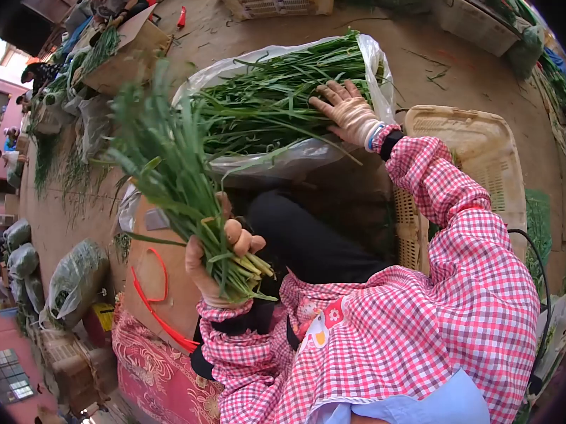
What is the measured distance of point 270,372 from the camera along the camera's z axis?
331 mm

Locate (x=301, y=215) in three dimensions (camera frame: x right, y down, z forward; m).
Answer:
(0.040, 0.007, 0.454)

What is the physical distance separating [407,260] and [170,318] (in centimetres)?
84.5

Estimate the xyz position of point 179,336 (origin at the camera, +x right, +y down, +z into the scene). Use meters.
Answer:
(-0.362, 0.440, 0.608)

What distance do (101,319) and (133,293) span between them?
2.368 ft

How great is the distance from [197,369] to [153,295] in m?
0.34

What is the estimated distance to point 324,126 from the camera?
0.46m

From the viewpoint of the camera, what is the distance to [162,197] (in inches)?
8.79

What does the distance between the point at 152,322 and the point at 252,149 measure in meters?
0.73

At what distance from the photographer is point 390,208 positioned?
0.80 metres

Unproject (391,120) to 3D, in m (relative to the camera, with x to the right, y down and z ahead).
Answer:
(0.225, -0.189, 0.378)

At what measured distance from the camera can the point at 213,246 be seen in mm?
249

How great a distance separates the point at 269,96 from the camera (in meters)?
0.47

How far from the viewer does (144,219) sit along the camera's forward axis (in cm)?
66.9

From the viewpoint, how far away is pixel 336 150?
0.46 m

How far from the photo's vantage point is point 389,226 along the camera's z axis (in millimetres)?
806
